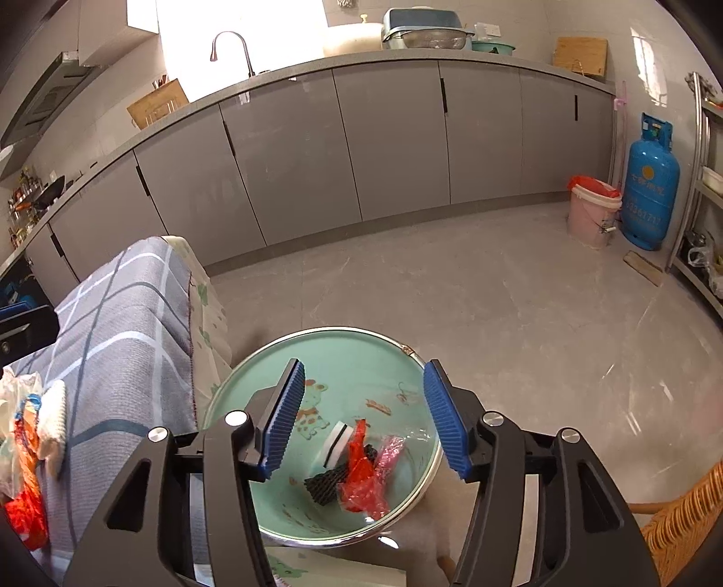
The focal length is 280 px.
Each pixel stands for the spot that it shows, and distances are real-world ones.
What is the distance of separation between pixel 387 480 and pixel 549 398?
1.556ft

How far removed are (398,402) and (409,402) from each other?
0.087 ft

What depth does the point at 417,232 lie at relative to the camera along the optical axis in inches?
45.60

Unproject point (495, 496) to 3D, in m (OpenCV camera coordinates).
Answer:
(0.029, 0.043, 0.044)

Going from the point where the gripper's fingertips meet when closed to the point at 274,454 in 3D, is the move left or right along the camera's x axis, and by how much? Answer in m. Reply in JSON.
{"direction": "left", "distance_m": 0.026}

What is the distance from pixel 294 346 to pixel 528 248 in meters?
1.035

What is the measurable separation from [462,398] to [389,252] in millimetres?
1022

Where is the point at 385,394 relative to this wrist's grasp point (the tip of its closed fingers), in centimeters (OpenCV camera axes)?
(2.7, 8.0, 18.6)

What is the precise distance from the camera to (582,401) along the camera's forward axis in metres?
0.494

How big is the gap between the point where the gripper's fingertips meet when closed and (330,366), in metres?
0.194

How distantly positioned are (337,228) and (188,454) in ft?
3.787

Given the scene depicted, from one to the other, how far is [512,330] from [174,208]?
4.327ft

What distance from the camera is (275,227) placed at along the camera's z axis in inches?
43.21

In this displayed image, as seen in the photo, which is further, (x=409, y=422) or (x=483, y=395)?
(x=483, y=395)

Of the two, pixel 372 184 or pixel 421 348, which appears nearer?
pixel 421 348

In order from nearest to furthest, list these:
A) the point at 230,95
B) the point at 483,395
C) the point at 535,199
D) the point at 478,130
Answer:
the point at 483,395, the point at 230,95, the point at 478,130, the point at 535,199

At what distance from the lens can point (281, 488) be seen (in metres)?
0.286

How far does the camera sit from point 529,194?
1.171 m

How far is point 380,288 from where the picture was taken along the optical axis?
0.936 metres

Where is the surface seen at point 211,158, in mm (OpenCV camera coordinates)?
(-571, -523, 855)

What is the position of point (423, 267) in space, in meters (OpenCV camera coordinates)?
(0.220, -0.102, 0.980)

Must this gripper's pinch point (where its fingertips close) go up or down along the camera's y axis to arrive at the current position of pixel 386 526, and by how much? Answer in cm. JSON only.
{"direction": "down", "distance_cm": 11.4}

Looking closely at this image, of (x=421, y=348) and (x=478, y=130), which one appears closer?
(x=421, y=348)

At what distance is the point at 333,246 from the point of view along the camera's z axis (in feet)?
3.885

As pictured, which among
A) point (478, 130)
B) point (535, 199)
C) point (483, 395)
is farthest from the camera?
point (535, 199)

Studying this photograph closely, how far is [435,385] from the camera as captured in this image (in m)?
0.097

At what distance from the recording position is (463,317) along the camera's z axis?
0.780m
